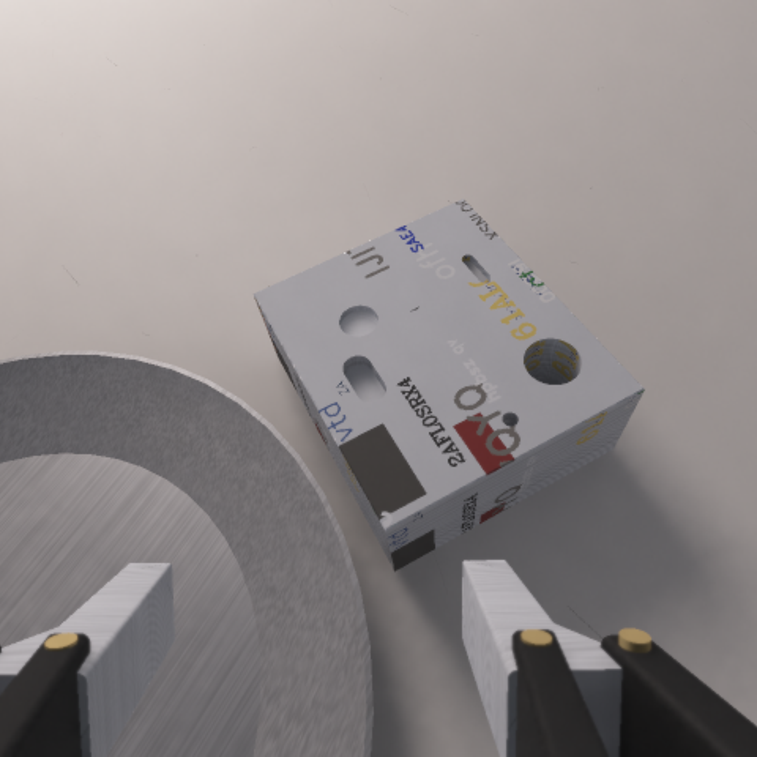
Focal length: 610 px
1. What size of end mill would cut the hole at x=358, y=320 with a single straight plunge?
About 0.6 inches.
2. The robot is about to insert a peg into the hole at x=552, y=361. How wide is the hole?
About 0.7 inches.
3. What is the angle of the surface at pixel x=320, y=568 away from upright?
About 60 degrees.
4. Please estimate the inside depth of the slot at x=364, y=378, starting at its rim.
About 0.2 inches.
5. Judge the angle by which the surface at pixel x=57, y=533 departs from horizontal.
About 0 degrees.
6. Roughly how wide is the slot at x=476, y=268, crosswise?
About 0.2 inches.
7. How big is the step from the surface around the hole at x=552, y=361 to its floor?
About 1.0 inches.
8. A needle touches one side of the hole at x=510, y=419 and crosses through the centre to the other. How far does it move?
About 0.2 inches.
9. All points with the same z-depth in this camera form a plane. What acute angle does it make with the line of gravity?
About 57 degrees.
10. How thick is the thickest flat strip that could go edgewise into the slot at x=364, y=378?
About 0.4 inches.
